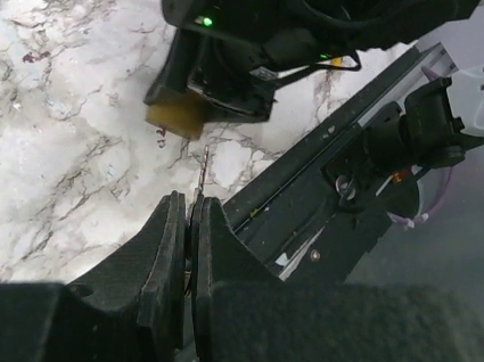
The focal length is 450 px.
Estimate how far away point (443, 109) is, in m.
0.459
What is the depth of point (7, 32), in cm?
38.5
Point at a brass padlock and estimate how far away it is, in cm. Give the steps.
Location: (175, 113)
Edges: (159, 103), (205, 122)
Apparent size = √((205 - 159)² + (122 - 103)²) = 50 px
True size ≈ 5.0 cm
Depth = focal length · true size / apparent size = 450 · 5.0 / 50 = 45.0 cm
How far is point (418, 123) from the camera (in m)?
0.488
